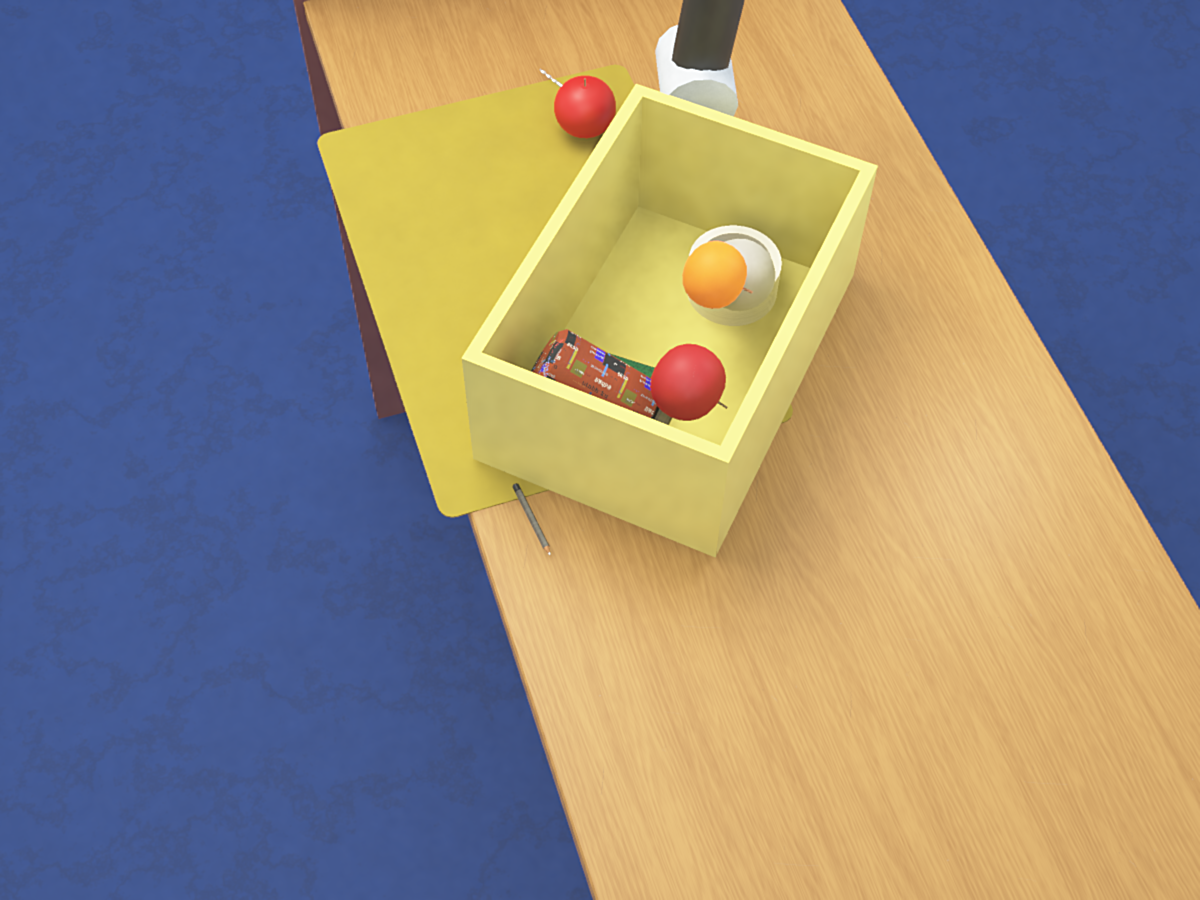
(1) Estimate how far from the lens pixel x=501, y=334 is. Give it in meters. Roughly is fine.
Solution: 1.5 meters
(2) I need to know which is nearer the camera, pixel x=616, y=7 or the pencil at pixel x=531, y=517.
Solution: the pencil at pixel x=531, y=517
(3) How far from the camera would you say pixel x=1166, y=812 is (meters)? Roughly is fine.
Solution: 1.4 meters
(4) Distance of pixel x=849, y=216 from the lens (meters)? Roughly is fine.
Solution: 1.5 meters
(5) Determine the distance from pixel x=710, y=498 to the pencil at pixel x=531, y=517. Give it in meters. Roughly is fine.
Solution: 0.2 meters
